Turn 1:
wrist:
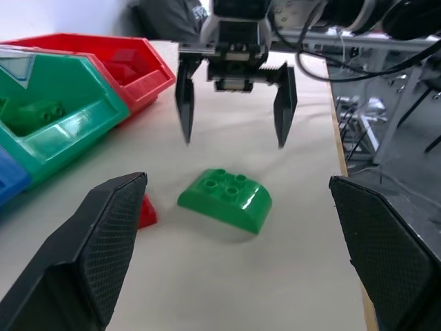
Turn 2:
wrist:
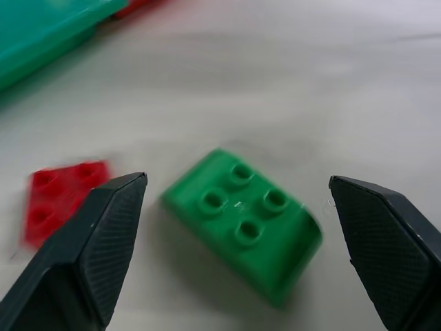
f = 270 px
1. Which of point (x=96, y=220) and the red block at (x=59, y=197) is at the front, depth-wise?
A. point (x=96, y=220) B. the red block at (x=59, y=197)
A
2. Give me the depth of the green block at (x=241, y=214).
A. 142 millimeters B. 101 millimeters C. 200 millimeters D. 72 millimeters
B
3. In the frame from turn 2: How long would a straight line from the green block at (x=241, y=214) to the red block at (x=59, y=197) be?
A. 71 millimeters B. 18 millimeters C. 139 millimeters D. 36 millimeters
A
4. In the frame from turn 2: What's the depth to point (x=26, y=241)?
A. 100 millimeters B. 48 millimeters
A
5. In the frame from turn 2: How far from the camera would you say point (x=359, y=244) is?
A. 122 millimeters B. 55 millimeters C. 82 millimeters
C
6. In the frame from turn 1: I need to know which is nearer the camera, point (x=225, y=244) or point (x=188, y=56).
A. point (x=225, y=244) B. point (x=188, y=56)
A
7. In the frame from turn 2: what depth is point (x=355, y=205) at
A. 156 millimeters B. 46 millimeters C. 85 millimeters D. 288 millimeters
C
